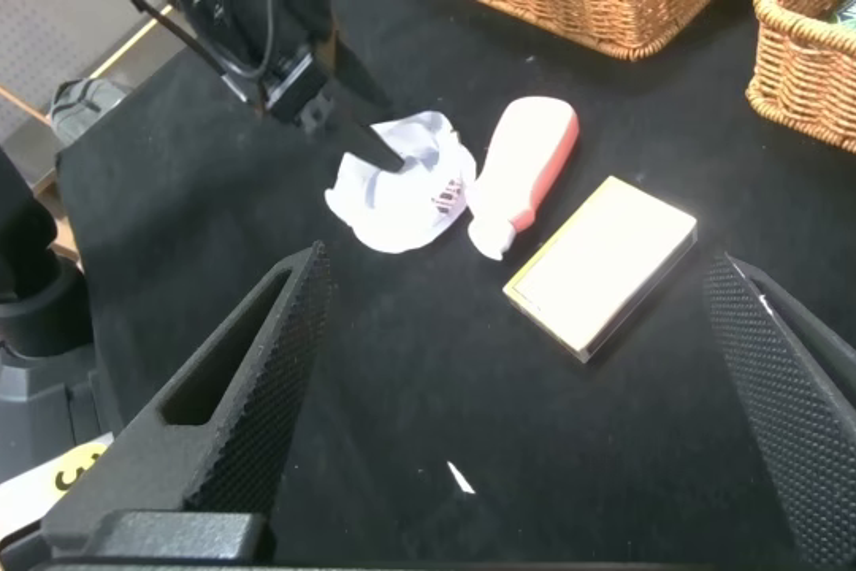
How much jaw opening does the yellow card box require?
The yellow card box is roughly 6.2 cm across.
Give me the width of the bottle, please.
A gripper closing on the bottle needs an opening of about 4.6 cm.
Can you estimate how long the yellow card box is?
The maximum extent of the yellow card box is roughly 9.6 cm.
